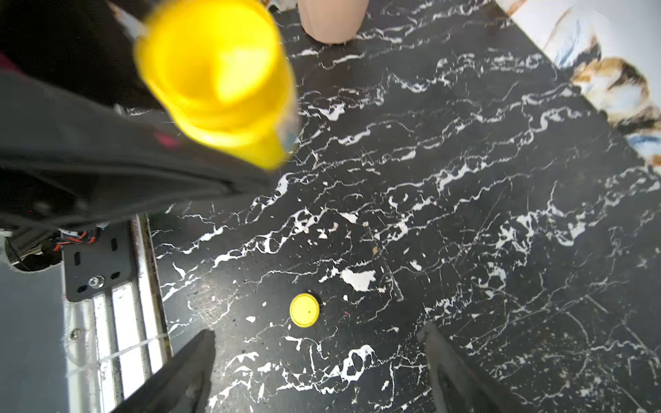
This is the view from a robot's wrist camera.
Comparing how far pixel (x=447, y=99) and pixel (x=454, y=394) are from the camera, the farther is pixel (x=447, y=99).
From where the picture was taken, pixel (x=353, y=70) is about 38 cm away.
As the crow flies, pixel (x=346, y=31) to pixel (x=526, y=28) is 37 cm.
Relative to the camera, pixel (x=550, y=150) sits at a depth of 34 cm.
Between pixel (x=346, y=31) and pixel (x=526, y=28), the one that comes first in depth is pixel (x=346, y=31).
Pixel (x=487, y=84) and pixel (x=454, y=394) are 45 cm apart.
Between pixel (x=550, y=150) and pixel (x=353, y=70), the distance is 32 cm.
